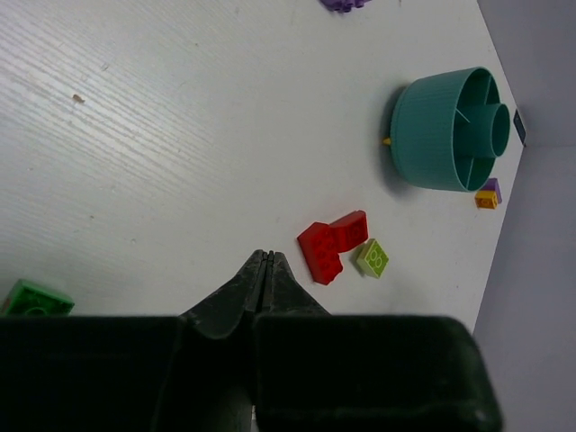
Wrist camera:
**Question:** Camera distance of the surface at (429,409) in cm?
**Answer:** Roughly 2.9 cm.

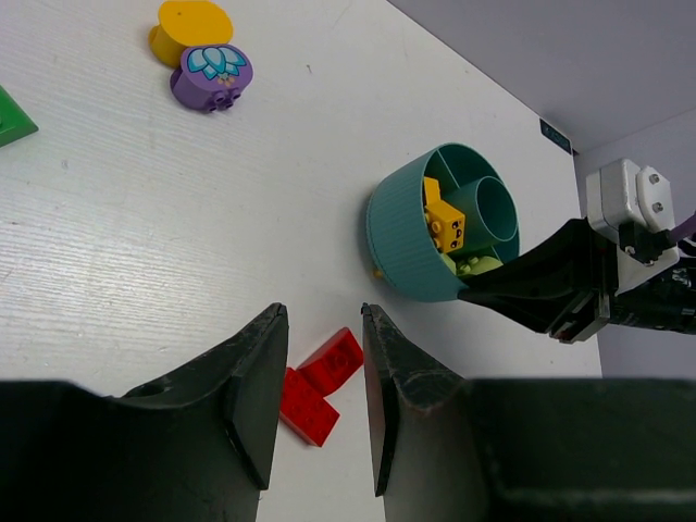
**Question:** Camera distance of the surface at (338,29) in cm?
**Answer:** Roughly 48.8 cm.

